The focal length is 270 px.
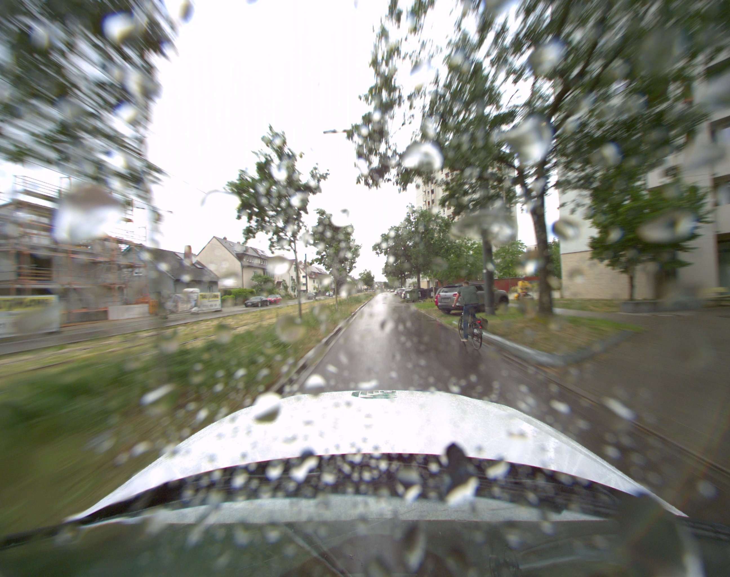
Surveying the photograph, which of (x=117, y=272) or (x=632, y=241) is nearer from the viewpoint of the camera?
(x=632, y=241)

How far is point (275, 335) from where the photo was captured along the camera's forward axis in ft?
21.9

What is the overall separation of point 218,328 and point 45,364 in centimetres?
589

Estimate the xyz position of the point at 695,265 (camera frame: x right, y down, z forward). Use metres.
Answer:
(15.53, -1.01, 13.05)

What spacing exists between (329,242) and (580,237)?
16129 mm

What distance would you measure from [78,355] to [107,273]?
64.5 feet

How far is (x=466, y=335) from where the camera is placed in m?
6.85

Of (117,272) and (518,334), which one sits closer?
(518,334)

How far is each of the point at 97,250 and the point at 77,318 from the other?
5959 mm

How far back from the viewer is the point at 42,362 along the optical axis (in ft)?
24.0

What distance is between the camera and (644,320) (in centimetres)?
839

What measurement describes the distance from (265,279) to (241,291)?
8761 mm

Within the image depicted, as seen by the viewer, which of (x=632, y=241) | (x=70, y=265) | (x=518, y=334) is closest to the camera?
(x=518, y=334)

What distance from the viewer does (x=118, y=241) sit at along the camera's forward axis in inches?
962

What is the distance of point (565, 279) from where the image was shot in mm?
18623

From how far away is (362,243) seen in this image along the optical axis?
2184cm

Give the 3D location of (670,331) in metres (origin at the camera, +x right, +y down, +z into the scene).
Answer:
(7.35, 1.07, 6.68)

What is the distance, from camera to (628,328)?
23.0ft

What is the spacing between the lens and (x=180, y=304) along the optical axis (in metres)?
22.3

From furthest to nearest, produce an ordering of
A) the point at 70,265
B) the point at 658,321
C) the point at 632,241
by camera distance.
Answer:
the point at 70,265, the point at 632,241, the point at 658,321

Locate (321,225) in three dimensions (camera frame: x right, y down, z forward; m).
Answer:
(-1.59, -1.97, 8.89)

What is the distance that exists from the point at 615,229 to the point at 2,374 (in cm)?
1946

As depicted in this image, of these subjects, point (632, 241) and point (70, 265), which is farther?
point (70, 265)
